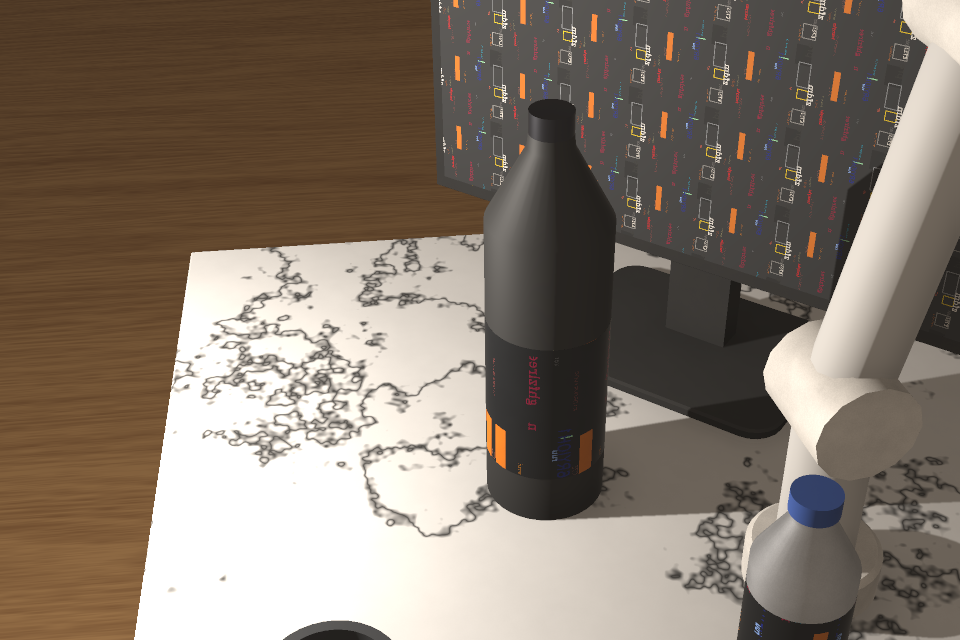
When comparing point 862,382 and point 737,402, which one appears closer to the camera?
point 862,382

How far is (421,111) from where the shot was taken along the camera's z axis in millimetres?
2892

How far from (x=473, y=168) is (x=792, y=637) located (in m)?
0.558

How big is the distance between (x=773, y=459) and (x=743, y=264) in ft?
0.518

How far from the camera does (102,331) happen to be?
2228mm

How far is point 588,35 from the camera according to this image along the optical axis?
1.044m

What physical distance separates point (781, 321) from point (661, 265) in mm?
143

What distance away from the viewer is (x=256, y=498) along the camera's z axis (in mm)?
1000

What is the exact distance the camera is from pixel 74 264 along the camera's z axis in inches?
94.52

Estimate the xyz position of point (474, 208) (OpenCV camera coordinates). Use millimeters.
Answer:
(-11, -214, 2547)

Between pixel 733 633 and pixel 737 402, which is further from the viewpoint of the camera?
pixel 737 402

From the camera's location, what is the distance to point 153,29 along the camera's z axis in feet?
10.778

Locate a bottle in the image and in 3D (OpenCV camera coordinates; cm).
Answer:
[802, 570], at (18.1, 14.0, 74.4)

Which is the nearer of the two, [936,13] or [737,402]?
[936,13]

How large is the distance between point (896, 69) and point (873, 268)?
0.705ft

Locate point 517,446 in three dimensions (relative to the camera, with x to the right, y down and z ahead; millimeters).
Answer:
(27, 90, 944)

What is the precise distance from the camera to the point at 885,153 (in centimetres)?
94.8

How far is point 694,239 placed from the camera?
108.2 centimetres
